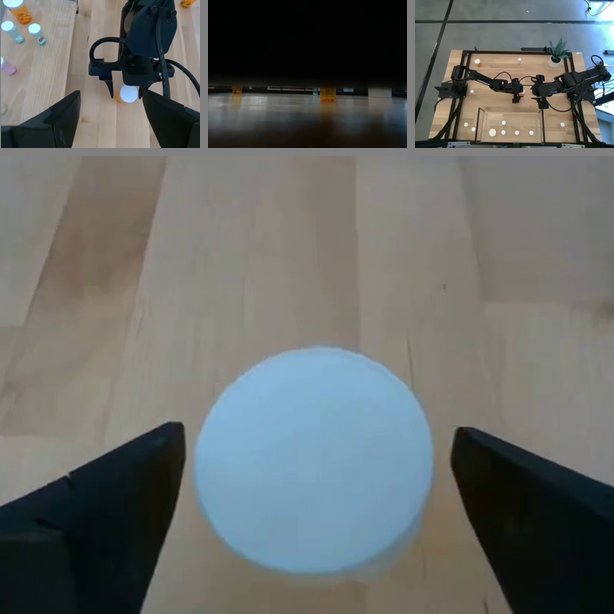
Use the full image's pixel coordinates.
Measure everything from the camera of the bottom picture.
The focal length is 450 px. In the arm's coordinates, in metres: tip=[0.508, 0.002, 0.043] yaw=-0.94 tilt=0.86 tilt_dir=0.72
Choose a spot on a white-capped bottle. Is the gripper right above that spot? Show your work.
White-capped bottle: pixel (317, 458)
Spot straight below the gripper: (321, 448)
Error right in the picture ~ 0.000 m
Error up in the picture ~ -0.012 m
Picture right, in the arm's axes = (cos(yaw), sin(yaw)) = (cos(-0.94), sin(-0.94)) = (0.590, -0.808)
Picture up, in the arm's axes = (-sin(yaw), cos(yaw)) = (0.808, 0.590)
Move = error right * picture right + error up * picture up = 0.000 * (0.590, -0.808) + (-0.012) * (0.808, 0.590) = (-0.010, -0.007) m
Target = tip + move = (0.508, 0.002) + (-0.010, -0.007) = (0.498, -0.005) m
Distance to move = sqrt((-0.010)**2 + (-0.007)**2) = 0.012 m
Lined up (within 0.02 m)? 0.012 < 0.02, so yes
